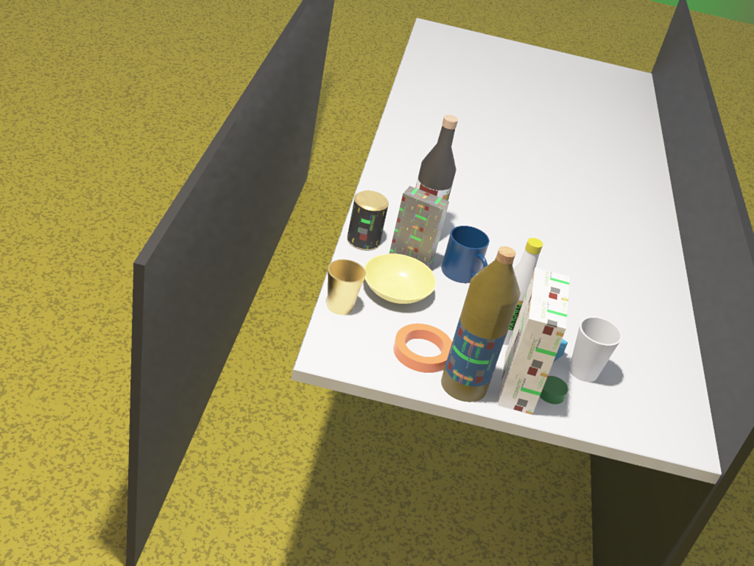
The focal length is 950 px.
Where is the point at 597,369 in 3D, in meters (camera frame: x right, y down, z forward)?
(0.420, 0.165, 1.800)

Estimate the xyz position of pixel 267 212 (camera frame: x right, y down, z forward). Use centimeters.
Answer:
(-32.5, -20.9, 280.6)

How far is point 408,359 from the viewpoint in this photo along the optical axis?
1.754 meters

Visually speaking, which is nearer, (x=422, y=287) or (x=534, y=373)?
(x=534, y=373)

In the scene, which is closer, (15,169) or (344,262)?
(344,262)

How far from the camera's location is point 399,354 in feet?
5.799

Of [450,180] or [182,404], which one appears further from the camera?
[182,404]

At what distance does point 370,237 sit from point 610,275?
1.818 feet

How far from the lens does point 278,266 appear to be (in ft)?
10.178

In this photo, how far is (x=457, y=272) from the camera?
198.7 cm

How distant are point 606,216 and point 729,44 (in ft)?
12.182

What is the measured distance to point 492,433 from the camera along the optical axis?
267.4cm

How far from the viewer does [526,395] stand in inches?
66.89

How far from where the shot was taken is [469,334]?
1.634 meters

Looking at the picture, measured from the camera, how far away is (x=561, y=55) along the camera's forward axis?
10.086 ft

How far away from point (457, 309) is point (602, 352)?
12.42 inches

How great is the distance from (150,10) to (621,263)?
10.098 ft
